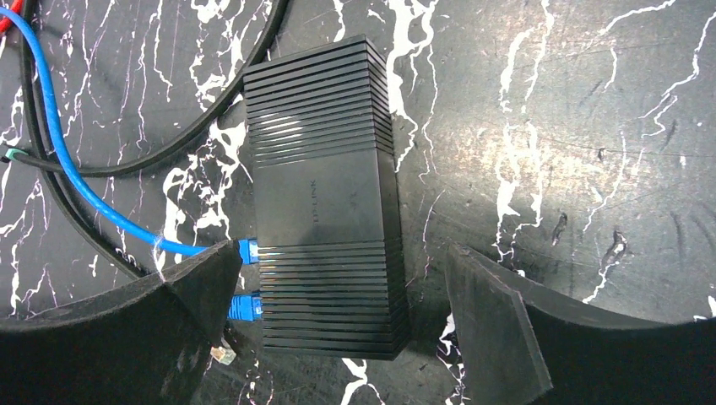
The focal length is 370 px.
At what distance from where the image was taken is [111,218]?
0.729 feet

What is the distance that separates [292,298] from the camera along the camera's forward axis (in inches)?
6.70

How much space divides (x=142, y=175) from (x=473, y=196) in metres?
0.21

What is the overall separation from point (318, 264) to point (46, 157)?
0.26 m

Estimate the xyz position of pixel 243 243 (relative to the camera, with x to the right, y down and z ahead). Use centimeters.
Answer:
(-5.9, 1.9, 18.8)

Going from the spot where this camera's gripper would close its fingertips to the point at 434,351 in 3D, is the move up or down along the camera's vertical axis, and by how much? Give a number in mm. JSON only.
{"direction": "down", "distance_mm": 51}

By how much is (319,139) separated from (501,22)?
0.315 feet

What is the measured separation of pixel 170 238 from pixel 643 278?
0.25 metres

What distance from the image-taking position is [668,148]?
13.8 cm

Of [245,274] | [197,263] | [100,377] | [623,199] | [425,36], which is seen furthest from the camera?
[245,274]

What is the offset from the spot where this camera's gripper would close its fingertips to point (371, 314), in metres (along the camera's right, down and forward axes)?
(0.013, 0.028, 0.006)

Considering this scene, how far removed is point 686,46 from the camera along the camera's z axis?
13.7 cm

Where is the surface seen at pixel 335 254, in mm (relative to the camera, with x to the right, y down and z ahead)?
(-10, 21, 161)

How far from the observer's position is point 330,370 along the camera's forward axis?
19.1cm

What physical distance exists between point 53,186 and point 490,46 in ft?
1.04

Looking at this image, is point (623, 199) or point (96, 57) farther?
point (96, 57)

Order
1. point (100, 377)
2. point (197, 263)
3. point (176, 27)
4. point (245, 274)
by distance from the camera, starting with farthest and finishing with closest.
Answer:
point (176, 27), point (245, 274), point (197, 263), point (100, 377)

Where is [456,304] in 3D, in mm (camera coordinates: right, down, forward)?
(35, 35, 131)

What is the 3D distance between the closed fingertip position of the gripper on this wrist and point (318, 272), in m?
0.02

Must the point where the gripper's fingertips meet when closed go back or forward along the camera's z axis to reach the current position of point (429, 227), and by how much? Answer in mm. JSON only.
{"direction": "forward", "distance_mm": 23}

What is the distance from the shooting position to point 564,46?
152 millimetres

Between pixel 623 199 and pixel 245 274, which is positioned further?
pixel 245 274

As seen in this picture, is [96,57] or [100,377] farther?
[96,57]

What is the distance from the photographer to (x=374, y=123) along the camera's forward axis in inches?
6.17

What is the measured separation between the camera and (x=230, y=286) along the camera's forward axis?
5.44 inches

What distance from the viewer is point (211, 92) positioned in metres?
0.22
